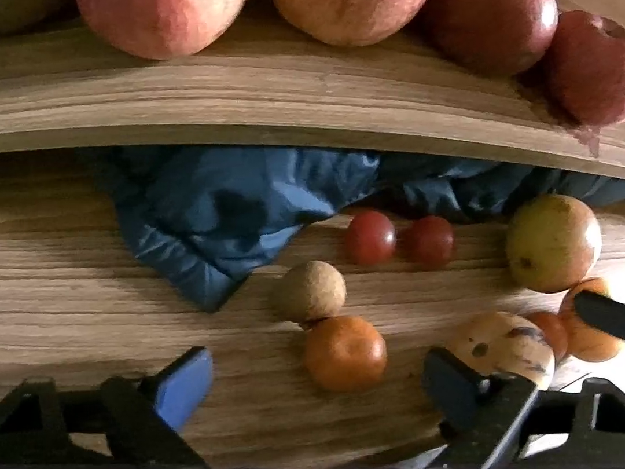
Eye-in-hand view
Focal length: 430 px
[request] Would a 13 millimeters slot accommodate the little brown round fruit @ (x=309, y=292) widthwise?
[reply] no
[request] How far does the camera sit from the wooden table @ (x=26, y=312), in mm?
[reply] Looks like 155 millimeters.
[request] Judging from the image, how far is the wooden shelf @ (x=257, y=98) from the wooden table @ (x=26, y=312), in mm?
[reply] Around 134 millimeters.
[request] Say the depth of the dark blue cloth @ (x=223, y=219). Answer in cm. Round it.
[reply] Approximately 17 centimeters.
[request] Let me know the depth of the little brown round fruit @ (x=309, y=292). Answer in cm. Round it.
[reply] Depth: 17 centimeters.
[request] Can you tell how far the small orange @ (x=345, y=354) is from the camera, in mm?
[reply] About 159 millimeters.
